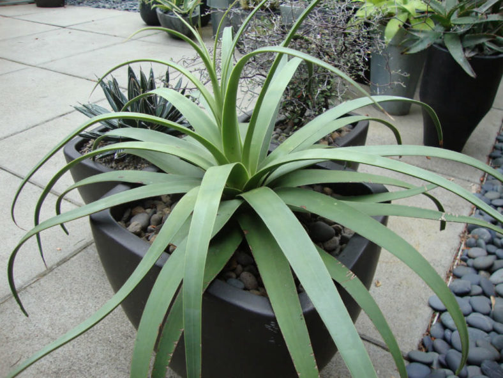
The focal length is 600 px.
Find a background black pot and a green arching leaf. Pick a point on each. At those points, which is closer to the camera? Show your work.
Background black pot: at (177, 22), depth: about 332.0 cm
Green arching leaf: at (94, 209), depth: about 101.6 cm
Depths: 101.6 < 332.0
Answer: green arching leaf
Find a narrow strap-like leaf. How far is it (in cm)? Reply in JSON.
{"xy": [383, 242], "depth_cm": 93.7}
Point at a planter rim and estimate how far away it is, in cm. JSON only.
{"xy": [217, 284], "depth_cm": 95.6}
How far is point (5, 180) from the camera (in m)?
1.825
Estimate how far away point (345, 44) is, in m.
1.606
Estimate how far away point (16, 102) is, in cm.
242.8
